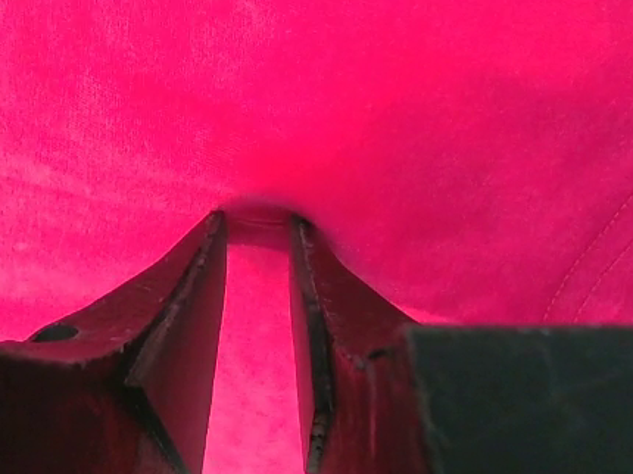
Along the approach axis only, how far from the fingertips to the red cloth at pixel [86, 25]? (in cm) 2.3 centimetres
Could you tell me how far to the left or right the red cloth is from the fingers? (in cm) 3.7 centimetres to the left
